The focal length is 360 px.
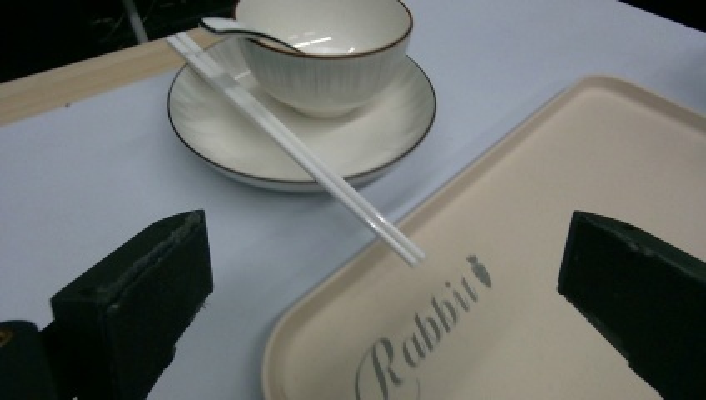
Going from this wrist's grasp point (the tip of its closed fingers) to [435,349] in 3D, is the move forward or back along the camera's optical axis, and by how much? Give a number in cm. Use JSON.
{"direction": "forward", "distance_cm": 5.9}

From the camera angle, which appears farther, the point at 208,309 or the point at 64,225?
the point at 64,225

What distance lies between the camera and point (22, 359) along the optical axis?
0.046 m

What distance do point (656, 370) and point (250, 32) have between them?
0.679 feet

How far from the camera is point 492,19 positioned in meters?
0.412

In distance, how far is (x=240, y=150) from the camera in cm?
24.2

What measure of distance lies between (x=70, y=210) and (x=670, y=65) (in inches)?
21.07

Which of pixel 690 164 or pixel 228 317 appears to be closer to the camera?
pixel 228 317

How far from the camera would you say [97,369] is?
0.180 ft

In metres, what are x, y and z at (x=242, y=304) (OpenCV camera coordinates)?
(-0.055, 0.053, 0.182)

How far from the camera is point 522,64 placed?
0.351m

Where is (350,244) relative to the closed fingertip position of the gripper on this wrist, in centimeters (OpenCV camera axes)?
(-1.1, 1.9, 9.6)

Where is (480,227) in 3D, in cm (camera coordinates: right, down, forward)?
(7.8, 1.7, 21.9)

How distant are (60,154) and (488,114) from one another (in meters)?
0.314

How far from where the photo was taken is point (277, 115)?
0.264 metres

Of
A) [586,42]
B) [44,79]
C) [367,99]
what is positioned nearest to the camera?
[367,99]

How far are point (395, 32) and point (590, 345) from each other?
0.726 ft

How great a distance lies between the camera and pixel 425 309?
18.4 centimetres

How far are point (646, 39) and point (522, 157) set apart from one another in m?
0.294

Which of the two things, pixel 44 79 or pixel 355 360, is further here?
pixel 44 79

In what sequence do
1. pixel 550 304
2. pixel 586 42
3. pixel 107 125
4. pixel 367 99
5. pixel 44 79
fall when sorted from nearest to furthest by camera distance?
pixel 550 304, pixel 367 99, pixel 107 125, pixel 44 79, pixel 586 42

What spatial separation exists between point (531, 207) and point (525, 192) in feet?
0.041

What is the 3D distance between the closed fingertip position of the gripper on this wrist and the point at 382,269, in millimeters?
90

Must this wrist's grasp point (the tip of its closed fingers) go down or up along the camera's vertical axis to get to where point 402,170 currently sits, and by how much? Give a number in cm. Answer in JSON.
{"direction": "up", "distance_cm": 2.6}

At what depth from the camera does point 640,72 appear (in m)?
0.355

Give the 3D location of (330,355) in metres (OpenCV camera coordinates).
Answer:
(-0.010, 0.073, 0.167)

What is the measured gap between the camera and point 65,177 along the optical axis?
22.6 centimetres
